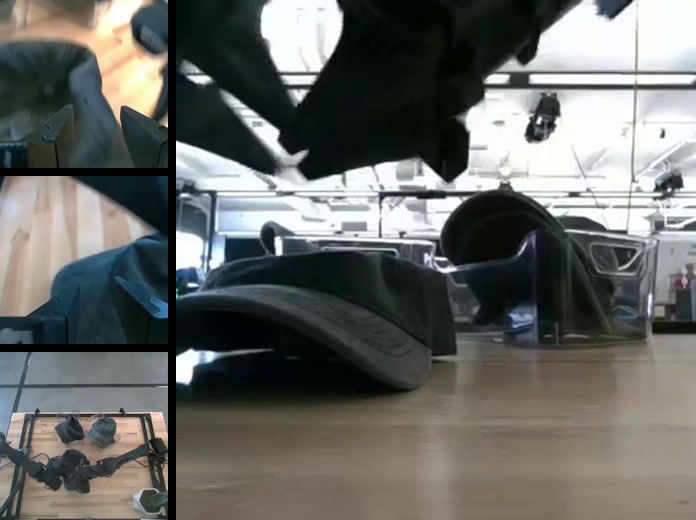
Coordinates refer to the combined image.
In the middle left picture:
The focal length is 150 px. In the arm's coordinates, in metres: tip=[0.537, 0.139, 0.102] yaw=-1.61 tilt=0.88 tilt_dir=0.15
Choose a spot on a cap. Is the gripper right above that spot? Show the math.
Cap: pixel (161, 269)
Where the gripper would land: (111, 311)
Error right in the picture ≈ 0.068 m
Error up in the picture ≈ 0.046 m
Picture right, in the arm's axes = (cos(yaw), sin(yaw)) = (cos(-1.61), sin(-1.61)) = (-0.039, -0.999)
Picture up, in the arm's axes = (-sin(yaw), cos(yaw)) = (0.999, -0.039)
Move = error right × picture right + error up × picture up = 0.068 × (-0.039, -0.999) + 0.046 × (0.999, -0.039) = (0.043, -0.070) m
New position = tip + move = (0.537, 0.139) + (0.043, -0.070) = (0.580, 0.069) m
Length of the move = √(0.043² + (-0.070)²) = 0.082 m
Lined up (within 0.02 m)? 0.082 ≥ 0.02, so no
